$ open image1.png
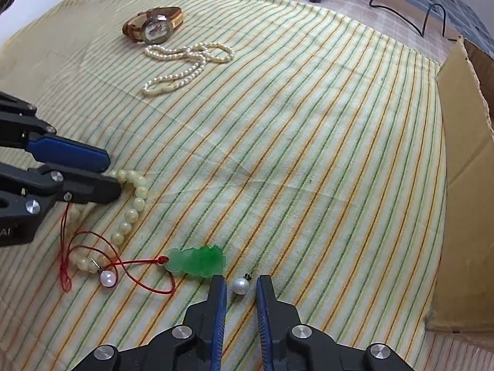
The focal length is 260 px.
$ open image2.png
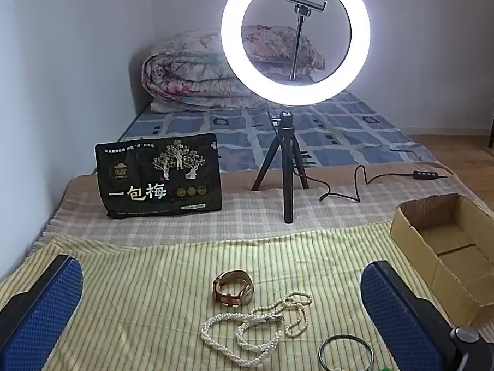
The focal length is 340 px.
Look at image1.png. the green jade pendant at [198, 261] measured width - 1.5 centimeters
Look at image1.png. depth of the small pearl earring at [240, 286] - 11.9 centimeters
